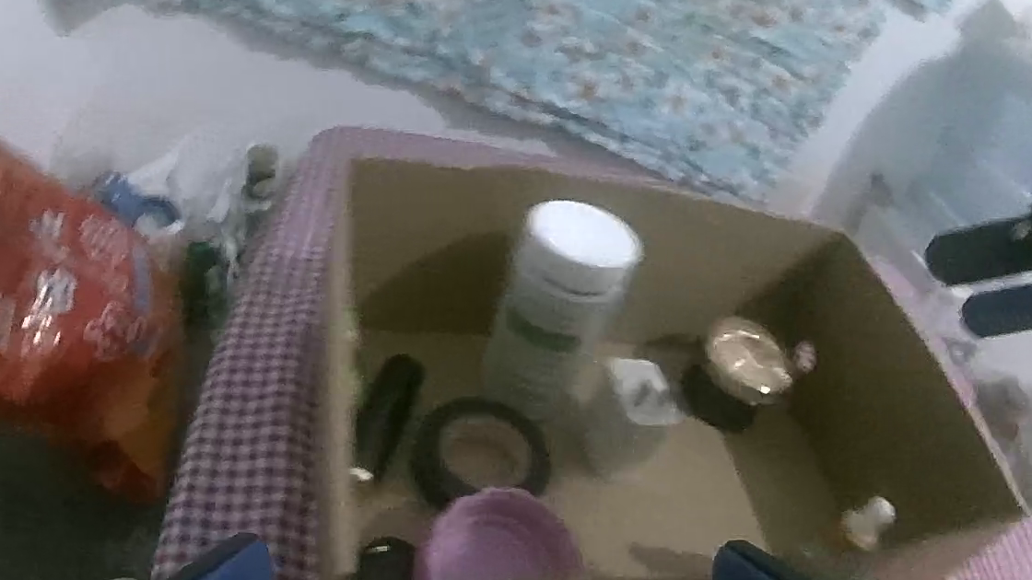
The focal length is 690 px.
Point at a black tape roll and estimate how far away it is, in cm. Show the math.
Pixel: (502, 429)
Opposite edges: (410, 457), (544, 441)
Apparent size = √((544 - 410)² + (457 - 441)²) = 135 px
True size ≈ 6.6 cm
Distance from the camera = focal length × true size / apparent size = 690 × 6.6 / 135 = 33.7 cm
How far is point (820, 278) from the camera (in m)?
0.40
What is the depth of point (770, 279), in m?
0.40
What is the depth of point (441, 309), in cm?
37.6
